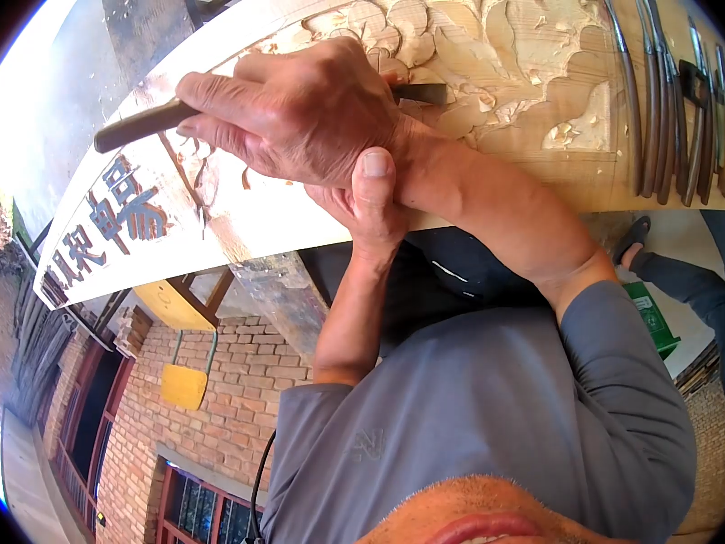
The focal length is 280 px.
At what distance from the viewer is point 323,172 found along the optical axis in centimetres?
14.6

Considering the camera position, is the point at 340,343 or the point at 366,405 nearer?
the point at 366,405

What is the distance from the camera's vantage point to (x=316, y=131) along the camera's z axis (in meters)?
0.12

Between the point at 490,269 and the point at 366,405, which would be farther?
the point at 490,269

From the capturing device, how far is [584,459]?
4.14 inches

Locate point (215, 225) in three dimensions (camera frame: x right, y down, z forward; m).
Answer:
(-0.199, -0.064, 0.335)

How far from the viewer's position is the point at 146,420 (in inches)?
51.36

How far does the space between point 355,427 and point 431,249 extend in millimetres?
251

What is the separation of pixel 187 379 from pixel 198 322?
24.7cm

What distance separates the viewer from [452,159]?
172 mm

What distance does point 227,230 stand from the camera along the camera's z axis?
33.8cm

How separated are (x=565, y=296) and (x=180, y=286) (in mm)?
1105

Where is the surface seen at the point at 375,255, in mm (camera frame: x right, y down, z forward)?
(11, -15, 250)

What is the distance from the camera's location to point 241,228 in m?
0.34

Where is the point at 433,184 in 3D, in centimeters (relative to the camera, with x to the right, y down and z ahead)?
(4.7, -5.8, 17.4)

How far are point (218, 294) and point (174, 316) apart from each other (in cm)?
27.2

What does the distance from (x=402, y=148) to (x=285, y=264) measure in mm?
316

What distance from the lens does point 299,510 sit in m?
0.18

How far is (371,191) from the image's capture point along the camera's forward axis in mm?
155

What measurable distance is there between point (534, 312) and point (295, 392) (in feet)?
1.00
